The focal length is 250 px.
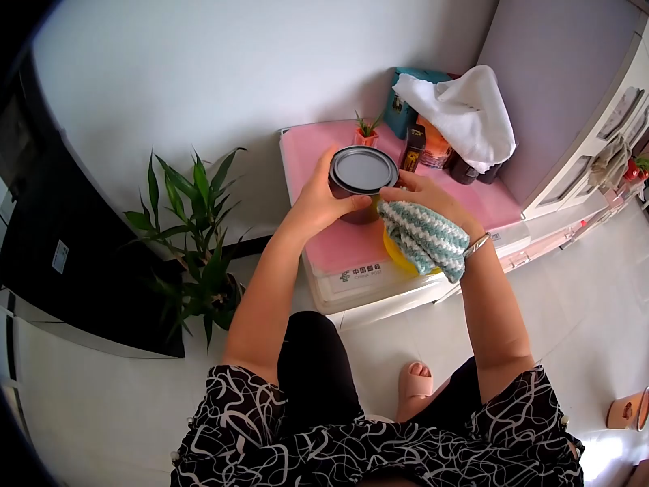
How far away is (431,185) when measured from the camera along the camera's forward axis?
27.2 cm

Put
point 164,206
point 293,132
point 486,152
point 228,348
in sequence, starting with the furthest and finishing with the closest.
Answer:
point 293,132
point 164,206
point 486,152
point 228,348

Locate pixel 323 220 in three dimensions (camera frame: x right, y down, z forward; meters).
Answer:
(-0.001, -0.028, 0.310)

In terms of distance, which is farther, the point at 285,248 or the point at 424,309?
the point at 424,309

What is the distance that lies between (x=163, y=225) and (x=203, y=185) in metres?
0.111

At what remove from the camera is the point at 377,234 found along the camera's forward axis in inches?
14.27

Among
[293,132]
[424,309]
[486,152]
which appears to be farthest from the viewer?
[424,309]

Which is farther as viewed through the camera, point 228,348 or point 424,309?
point 424,309

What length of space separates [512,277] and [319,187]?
1064 mm

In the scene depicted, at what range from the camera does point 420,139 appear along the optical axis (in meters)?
0.352

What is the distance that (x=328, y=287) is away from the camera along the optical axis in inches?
12.96

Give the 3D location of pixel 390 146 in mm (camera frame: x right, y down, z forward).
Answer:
(135, -204, 483)

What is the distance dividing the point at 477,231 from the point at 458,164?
0.244 metres

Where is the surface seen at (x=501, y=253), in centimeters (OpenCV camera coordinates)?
(32.0, 1.8, 36.9)

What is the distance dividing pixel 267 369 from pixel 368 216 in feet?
0.849

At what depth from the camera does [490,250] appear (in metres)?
0.234

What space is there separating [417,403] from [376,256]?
530mm

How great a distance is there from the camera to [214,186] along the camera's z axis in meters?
0.466

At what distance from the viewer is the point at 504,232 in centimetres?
37.2

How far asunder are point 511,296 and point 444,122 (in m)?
0.287

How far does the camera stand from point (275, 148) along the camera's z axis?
506mm

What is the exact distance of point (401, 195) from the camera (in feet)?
0.911

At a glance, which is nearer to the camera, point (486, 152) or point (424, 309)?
point (486, 152)
